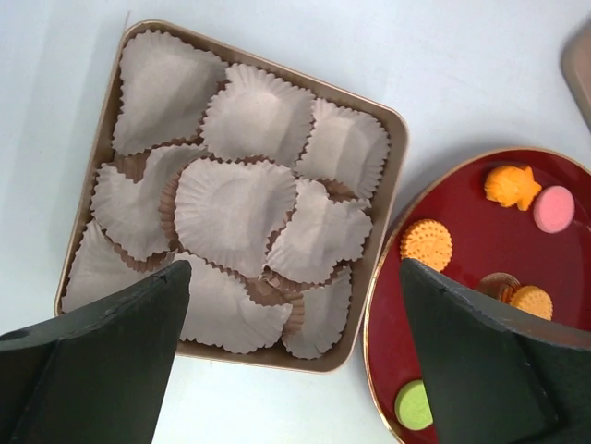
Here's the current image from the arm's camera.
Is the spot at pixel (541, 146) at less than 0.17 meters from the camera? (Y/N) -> N
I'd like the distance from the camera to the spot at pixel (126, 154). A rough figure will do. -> around 0.23 meters
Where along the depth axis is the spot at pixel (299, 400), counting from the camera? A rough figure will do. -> around 0.30 meters
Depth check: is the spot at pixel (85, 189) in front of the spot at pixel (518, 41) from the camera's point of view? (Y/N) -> Y
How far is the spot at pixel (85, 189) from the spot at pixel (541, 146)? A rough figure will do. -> around 0.38 meters
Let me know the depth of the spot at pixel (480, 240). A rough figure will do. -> around 0.33 meters
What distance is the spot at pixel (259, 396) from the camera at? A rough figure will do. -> around 0.29 meters
